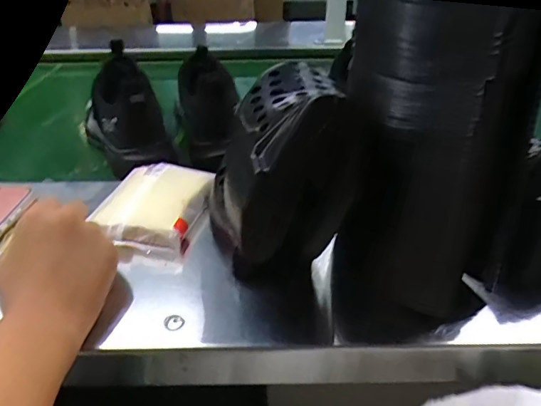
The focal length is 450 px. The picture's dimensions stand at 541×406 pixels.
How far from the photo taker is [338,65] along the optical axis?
0.59 meters

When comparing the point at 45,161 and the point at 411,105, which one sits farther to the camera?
the point at 45,161

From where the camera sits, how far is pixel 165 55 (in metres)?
0.87

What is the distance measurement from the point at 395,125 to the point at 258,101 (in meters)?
0.10

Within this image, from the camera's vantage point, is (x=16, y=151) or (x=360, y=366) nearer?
(x=360, y=366)

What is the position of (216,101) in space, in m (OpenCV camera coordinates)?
(-0.064, -0.120, 0.529)

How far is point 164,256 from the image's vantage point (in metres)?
0.38

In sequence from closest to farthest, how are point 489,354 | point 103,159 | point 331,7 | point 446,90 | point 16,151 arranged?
1. point 446,90
2. point 489,354
3. point 103,159
4. point 16,151
5. point 331,7

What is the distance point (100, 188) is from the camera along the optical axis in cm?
47.8

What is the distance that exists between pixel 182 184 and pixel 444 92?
0.26 metres

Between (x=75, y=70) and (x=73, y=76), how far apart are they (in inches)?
0.56

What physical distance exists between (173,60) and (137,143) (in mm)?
388

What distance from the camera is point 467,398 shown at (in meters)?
0.28

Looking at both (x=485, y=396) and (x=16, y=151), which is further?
(x=16, y=151)

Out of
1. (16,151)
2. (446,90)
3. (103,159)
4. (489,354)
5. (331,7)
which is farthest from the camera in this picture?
(331,7)

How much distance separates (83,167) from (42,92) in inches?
19.25

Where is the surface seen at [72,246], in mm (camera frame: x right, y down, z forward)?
(-142, 31, 319)

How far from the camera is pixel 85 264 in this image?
318 mm

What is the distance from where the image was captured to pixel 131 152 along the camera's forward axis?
1.771ft

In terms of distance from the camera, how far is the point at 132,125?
52.6 centimetres

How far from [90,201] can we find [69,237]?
5.51 inches

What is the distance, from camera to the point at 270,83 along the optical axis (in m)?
0.35

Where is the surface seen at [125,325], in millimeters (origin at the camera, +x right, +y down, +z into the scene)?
(-135, 114, 416)
